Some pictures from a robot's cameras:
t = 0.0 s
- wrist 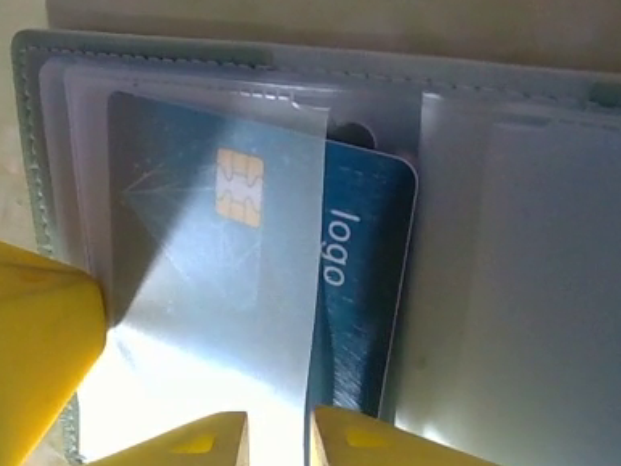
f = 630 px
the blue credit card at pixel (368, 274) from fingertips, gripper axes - right by 1.2 cm; up by 2.6 cm; forward by 0.4 cm
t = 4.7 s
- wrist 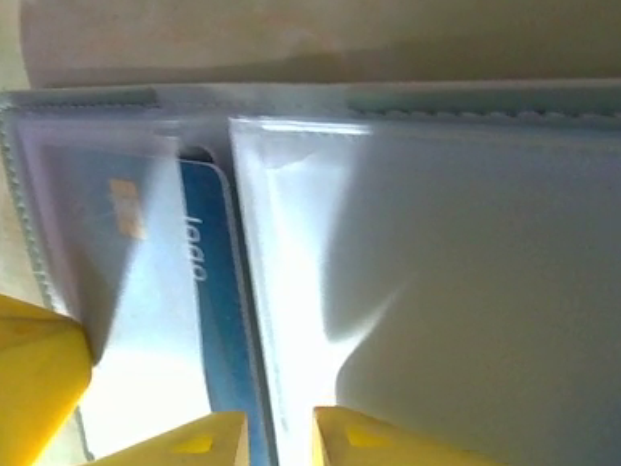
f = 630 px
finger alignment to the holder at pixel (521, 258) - right by 2.8 cm; up by 3.5 cm
